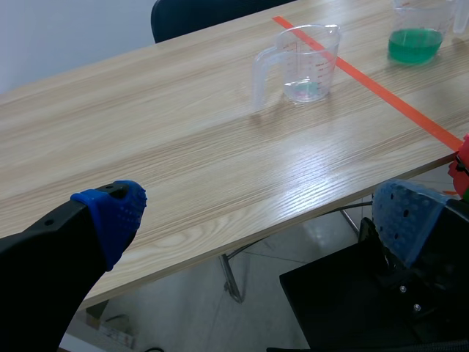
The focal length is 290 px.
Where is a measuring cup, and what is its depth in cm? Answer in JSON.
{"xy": [315, 55], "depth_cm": 37.8}
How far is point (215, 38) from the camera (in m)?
0.66
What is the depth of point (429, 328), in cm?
40.2
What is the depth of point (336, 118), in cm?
41.0
